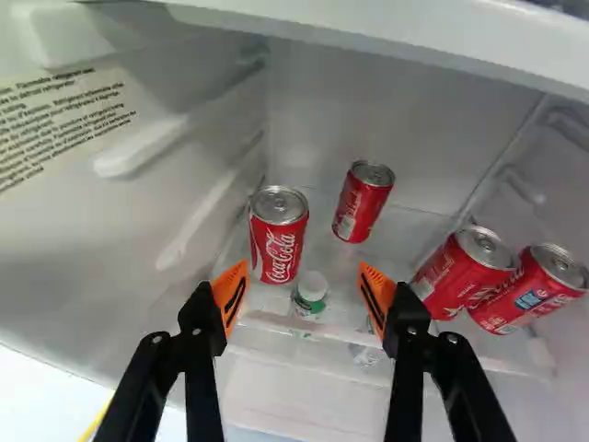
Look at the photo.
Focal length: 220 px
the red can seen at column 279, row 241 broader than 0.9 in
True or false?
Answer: True.
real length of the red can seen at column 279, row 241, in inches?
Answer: 4.4 in.
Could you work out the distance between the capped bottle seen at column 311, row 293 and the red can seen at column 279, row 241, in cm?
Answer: 12.6 cm.
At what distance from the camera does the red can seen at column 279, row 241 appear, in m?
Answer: 0.202 m.
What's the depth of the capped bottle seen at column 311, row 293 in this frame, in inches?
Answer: 11.7 in.
